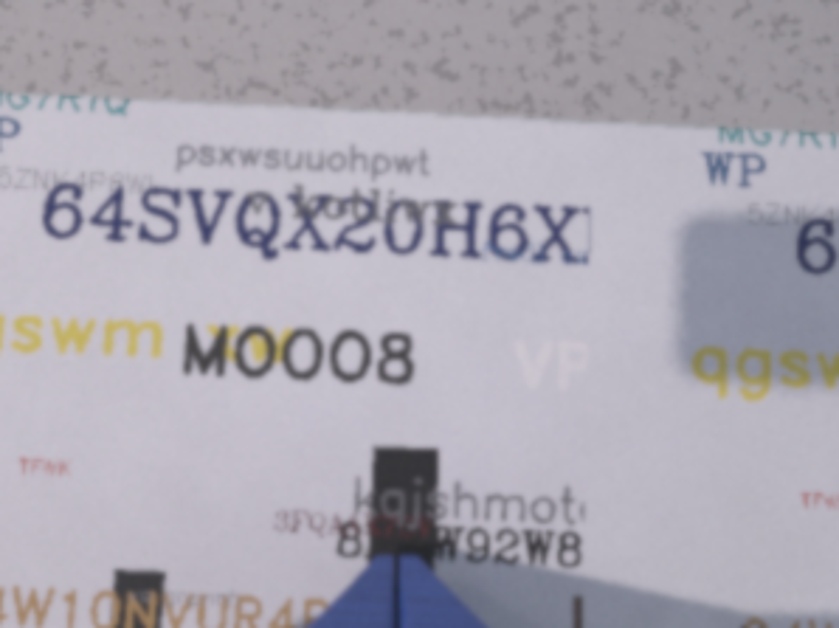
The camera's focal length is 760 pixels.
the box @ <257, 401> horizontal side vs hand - Left
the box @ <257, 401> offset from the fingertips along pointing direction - 1.6 cm
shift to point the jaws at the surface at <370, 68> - 0.7 cm left / 7.0 cm up
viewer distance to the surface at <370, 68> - 19.4 cm
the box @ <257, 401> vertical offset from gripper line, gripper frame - 2.4 cm up
